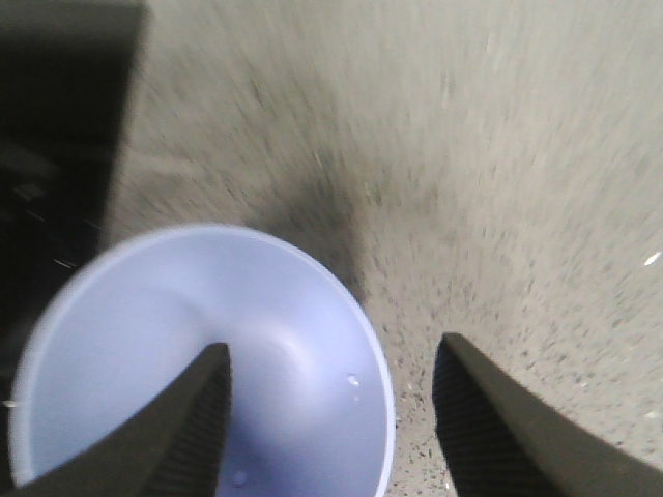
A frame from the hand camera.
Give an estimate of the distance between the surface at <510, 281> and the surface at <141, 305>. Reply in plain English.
18.5 cm
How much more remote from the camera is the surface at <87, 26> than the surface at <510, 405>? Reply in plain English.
My estimate is 23.1 cm.
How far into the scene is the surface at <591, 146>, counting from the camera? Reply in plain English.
27.9 cm or so.
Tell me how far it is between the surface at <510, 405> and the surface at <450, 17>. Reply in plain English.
Estimated: 27.2 cm.
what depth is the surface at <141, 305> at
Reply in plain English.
Its depth is about 24.1 cm.
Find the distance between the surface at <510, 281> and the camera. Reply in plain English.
Depth: 26.6 cm.
